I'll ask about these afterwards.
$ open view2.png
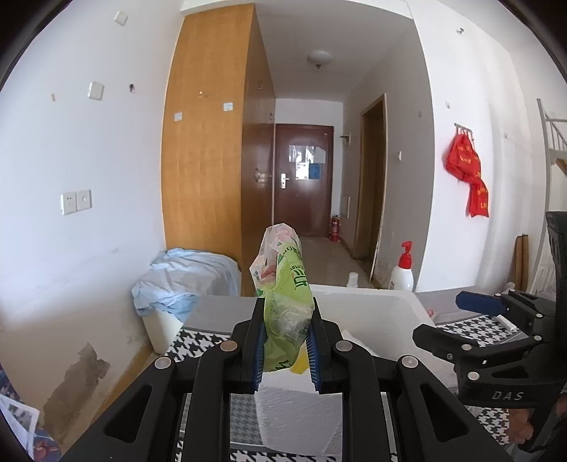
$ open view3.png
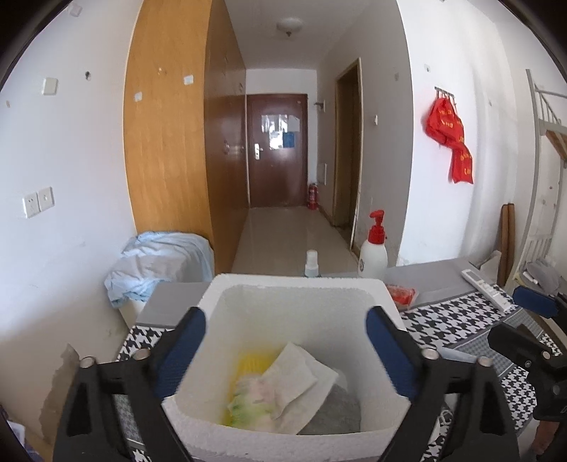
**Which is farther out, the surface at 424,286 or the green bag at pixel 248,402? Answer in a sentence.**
The surface at 424,286 is the more distant one.

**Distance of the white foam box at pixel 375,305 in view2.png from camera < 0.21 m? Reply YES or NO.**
NO

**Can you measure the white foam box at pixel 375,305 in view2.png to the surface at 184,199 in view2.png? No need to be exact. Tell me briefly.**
approx 1.4 m

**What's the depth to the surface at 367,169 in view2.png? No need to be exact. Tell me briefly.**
2.5 m or so.

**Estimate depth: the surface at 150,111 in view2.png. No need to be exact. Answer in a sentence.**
The depth is 1.0 m.

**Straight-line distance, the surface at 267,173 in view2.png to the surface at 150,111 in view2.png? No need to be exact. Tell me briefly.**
Just about 2.0 m.

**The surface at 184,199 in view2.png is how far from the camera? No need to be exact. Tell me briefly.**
Estimated at 1.3 m.

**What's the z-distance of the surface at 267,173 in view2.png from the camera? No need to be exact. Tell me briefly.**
2.9 m, roughly.

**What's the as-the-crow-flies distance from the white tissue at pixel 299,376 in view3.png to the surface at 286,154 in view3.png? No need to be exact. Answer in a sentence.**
The distance is about 3.7 m.

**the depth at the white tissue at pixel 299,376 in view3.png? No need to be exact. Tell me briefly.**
About 0.2 m.

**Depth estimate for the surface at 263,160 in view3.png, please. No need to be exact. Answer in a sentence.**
That's 3.5 m.

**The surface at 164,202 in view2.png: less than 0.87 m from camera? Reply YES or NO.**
NO

